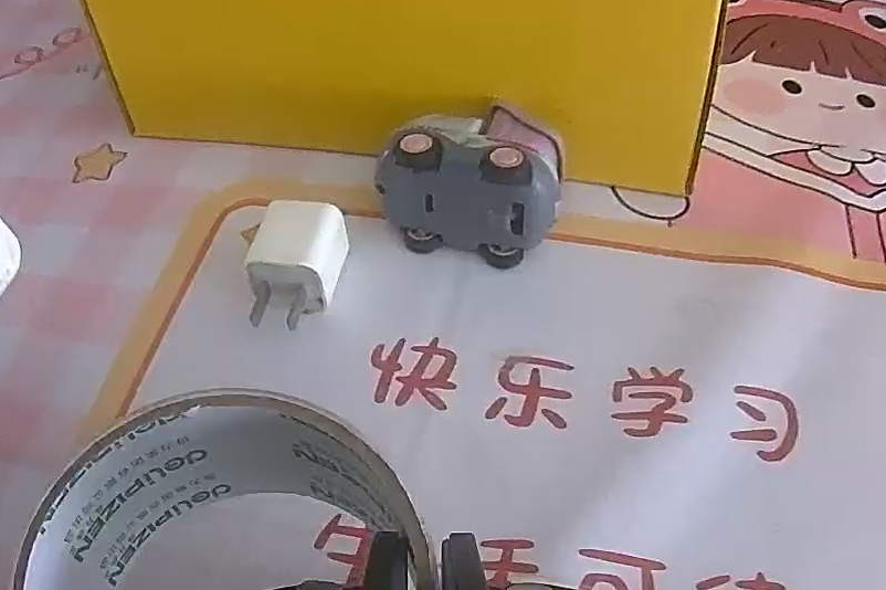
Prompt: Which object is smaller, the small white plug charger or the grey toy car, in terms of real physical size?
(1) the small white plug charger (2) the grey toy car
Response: 1

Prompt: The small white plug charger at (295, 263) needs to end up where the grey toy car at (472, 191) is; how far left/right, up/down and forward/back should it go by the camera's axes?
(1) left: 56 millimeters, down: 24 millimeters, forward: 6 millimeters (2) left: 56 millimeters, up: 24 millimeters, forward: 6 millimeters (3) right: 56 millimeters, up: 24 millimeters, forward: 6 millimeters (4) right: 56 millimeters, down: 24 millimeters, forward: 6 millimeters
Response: 3

